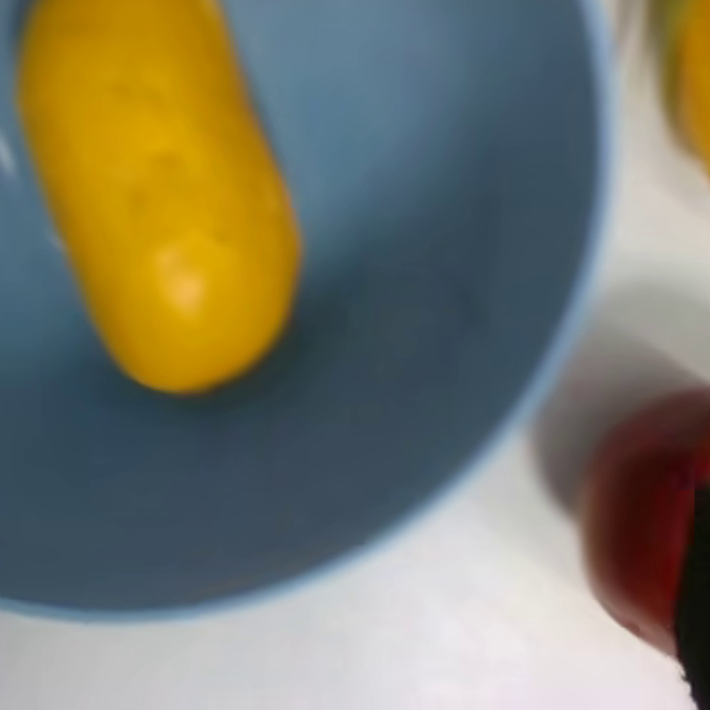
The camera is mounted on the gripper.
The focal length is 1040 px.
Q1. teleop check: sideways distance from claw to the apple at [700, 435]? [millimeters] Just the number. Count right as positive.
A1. 103

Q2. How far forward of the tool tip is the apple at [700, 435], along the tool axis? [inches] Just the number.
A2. 5.4

